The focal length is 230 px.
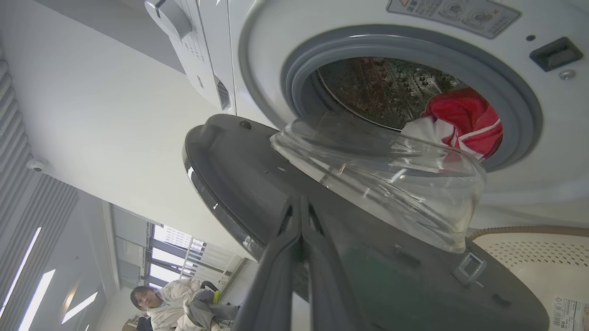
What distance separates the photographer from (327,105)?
0.436 metres

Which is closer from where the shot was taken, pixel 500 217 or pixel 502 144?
pixel 502 144

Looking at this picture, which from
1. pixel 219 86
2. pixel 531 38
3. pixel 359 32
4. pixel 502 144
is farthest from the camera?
pixel 219 86

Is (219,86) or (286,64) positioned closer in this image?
(286,64)

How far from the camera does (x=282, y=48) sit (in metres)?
0.227

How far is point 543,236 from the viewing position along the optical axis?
35.5 cm

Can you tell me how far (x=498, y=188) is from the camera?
1.088 ft

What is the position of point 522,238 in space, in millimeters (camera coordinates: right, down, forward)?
(409, 131, 389)

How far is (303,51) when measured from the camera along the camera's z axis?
0.221m

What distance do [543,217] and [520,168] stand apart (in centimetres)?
14.5

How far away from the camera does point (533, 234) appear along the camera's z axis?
36.6 centimetres

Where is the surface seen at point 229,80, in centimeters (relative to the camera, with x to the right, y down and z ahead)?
(-9.6, -12.6, 33.4)

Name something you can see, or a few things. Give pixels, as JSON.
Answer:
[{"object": "person", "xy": [170, 304]}]

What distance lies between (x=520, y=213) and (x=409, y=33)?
38.9 cm

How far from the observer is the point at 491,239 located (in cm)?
42.1

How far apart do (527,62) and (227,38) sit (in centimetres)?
25.3

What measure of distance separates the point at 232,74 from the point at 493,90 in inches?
11.32

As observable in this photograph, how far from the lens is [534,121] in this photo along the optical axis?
18.5cm
